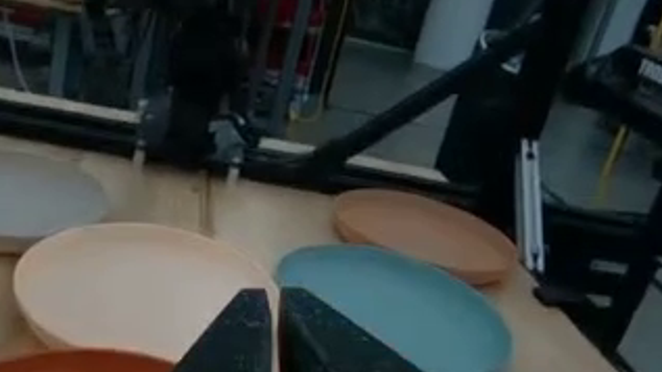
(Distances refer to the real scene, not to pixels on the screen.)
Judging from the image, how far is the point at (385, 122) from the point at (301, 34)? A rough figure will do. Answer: 2099 mm.
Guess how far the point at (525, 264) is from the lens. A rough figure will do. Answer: 739 mm.
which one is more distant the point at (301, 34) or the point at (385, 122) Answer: The point at (301, 34).
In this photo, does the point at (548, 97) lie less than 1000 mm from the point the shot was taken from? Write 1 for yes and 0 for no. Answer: 1
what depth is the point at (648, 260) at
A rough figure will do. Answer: 879 mm.
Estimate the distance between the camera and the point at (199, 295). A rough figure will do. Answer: 497 mm.
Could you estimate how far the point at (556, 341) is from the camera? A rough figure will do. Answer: 594 mm.
